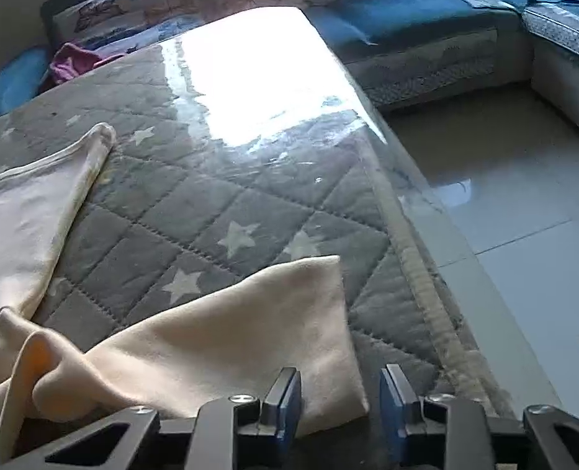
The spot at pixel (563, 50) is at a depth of 1.173 meters.
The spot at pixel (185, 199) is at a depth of 0.290 meters.
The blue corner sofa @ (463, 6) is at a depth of 1.357 meters.
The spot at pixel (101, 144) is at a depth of 0.363 meters.
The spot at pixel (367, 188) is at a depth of 0.256 meters.
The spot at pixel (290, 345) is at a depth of 0.166 meters.
